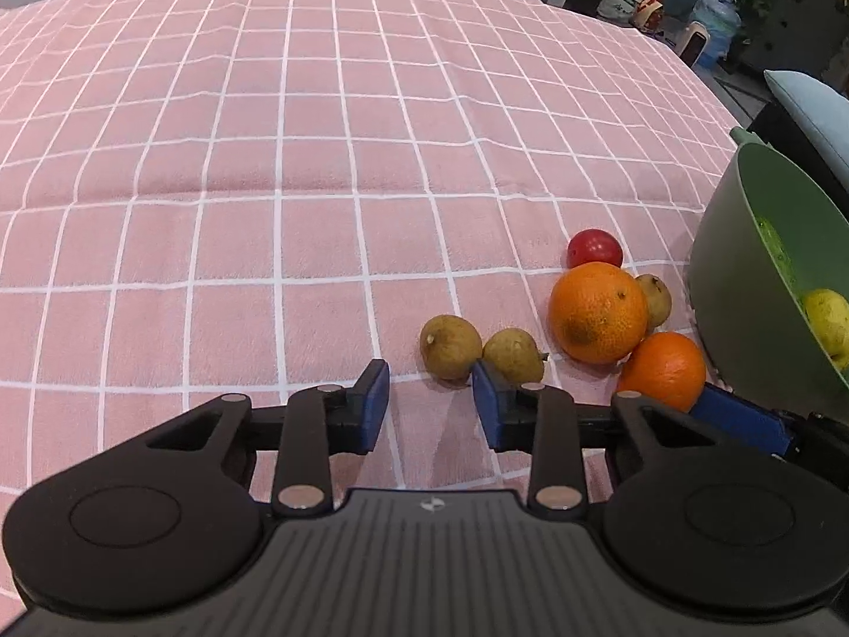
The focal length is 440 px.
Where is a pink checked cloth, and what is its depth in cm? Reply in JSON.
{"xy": [218, 183], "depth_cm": 20.7}
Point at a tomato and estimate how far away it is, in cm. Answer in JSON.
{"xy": [594, 245], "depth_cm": 21.5}
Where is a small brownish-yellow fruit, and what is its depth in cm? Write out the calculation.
Pixel: (450, 343)
Edges: (433, 374), (464, 320)
Apparent span = sqrt((464 - 433)^2 + (374 - 320)^2) = 62 px
Physical span: about 2.5 cm
Distance from the camera = focal length * physical span / apparent span = 440 * 2.5 / 62 = 17.7 cm
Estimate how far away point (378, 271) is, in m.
0.201
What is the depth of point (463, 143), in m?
0.268
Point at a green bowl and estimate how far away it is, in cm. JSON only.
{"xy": [758, 338], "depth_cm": 16.9}
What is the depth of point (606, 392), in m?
0.193
